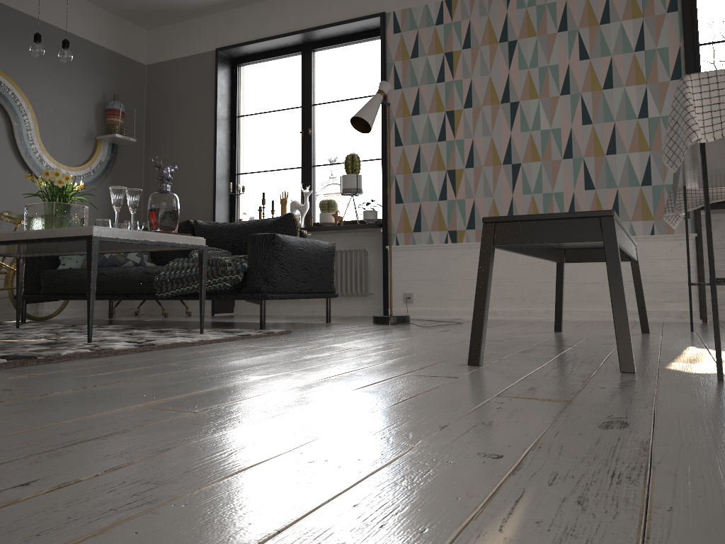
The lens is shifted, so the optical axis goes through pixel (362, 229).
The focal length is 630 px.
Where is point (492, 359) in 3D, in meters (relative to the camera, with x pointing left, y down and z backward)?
(-0.43, 0.43, -2.06)

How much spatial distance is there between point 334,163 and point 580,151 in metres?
2.20

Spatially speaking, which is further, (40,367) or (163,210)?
(163,210)

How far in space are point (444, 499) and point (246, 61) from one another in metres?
6.08

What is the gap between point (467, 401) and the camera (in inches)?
50.9

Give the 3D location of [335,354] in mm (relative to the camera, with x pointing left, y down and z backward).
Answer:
(97, 455, -2277)

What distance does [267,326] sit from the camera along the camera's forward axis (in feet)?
13.6

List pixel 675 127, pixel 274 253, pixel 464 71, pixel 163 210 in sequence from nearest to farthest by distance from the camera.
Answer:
pixel 675 127, pixel 163 210, pixel 274 253, pixel 464 71

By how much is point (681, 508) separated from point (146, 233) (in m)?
2.60

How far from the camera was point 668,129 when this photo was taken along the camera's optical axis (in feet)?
5.40

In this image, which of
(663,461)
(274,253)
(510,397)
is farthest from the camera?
(274,253)

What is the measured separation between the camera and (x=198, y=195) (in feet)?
20.3

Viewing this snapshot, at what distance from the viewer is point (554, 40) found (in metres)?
4.78

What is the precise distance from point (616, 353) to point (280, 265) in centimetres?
214

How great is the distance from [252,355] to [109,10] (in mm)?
5191

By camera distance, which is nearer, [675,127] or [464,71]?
[675,127]

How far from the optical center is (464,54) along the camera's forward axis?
5091 mm

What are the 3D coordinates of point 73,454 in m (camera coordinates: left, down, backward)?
(0.41, 0.32, -0.89)

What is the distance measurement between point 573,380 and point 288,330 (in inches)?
80.3

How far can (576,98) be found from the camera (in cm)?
467

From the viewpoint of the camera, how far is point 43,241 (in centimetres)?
273

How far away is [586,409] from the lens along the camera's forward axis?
3.92ft
